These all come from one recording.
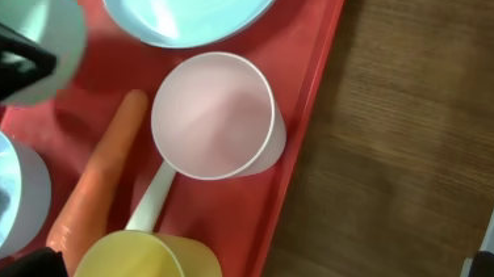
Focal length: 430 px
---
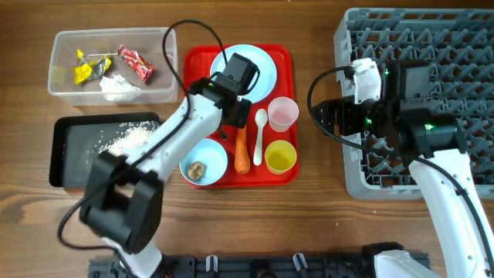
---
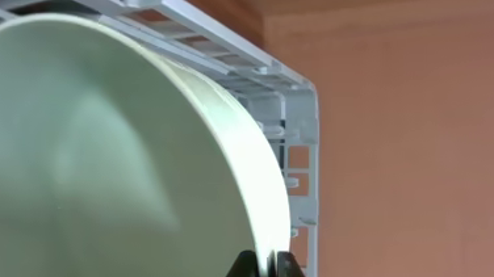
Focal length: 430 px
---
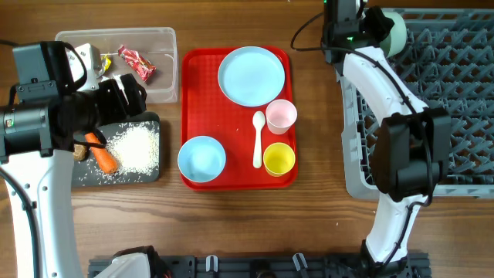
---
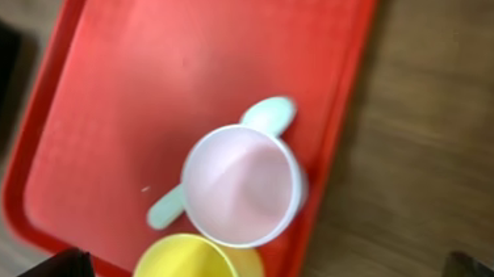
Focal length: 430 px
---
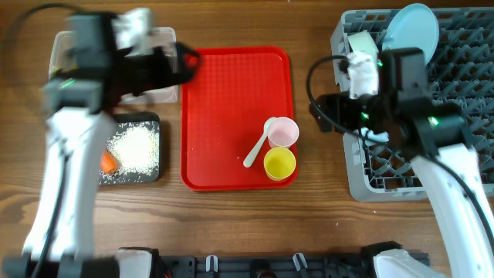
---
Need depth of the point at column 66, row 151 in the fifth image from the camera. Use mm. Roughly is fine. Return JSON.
{"estimate_mm": 421}
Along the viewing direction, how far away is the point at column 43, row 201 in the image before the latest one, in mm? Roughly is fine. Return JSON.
{"estimate_mm": 424}
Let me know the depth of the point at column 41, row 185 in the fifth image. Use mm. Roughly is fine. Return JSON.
{"estimate_mm": 427}
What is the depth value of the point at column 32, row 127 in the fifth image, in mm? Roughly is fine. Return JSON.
{"estimate_mm": 430}
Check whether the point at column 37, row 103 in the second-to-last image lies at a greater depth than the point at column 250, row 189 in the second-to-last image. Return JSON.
{"estimate": true}
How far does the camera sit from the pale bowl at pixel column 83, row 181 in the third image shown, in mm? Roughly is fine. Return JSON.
{"estimate_mm": 152}
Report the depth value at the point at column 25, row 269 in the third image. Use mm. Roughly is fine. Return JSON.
{"estimate_mm": 150}
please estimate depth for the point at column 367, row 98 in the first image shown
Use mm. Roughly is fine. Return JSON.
{"estimate_mm": 307}
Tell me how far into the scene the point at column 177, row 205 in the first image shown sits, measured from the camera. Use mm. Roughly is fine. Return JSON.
{"estimate_mm": 336}
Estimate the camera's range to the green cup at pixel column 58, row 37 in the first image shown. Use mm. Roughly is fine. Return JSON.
{"estimate_mm": 313}
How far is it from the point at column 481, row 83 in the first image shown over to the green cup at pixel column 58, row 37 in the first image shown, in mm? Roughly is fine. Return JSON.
{"estimate_mm": 303}
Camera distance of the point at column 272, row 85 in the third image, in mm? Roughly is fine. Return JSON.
{"estimate_mm": 452}
